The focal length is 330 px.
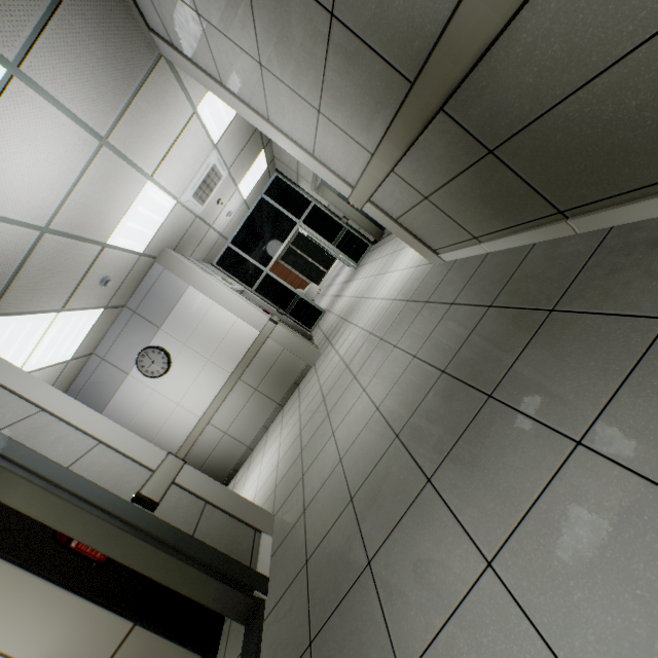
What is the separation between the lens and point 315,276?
73.5 feet

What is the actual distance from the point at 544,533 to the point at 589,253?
1.28 meters

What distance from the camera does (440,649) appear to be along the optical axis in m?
1.07

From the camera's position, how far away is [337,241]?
30.2ft

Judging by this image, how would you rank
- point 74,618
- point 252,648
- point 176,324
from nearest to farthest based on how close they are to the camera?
point 252,648, point 74,618, point 176,324

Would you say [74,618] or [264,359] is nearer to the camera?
[74,618]

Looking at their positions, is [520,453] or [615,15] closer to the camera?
[615,15]

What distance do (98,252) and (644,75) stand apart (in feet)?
16.0

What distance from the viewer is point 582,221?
1645 millimetres

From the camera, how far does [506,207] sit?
1.95 metres

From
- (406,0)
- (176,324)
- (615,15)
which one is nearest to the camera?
(615,15)

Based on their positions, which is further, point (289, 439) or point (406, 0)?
point (289, 439)

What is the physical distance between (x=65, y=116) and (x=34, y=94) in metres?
0.31

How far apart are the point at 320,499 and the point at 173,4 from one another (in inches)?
144

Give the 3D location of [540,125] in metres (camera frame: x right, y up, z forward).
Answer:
(0.87, 0.83, 1.35)

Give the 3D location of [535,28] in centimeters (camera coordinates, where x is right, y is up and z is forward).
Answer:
(66, 96, 106)

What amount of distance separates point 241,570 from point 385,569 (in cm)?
138

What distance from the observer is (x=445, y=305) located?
104 inches

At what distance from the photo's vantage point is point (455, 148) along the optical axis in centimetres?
178

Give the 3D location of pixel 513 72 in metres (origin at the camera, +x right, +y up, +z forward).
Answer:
(0.69, 0.95, 1.22)

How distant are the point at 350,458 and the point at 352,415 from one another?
1.68 ft

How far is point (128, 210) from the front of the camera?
4090mm

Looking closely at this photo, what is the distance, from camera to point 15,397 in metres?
2.50
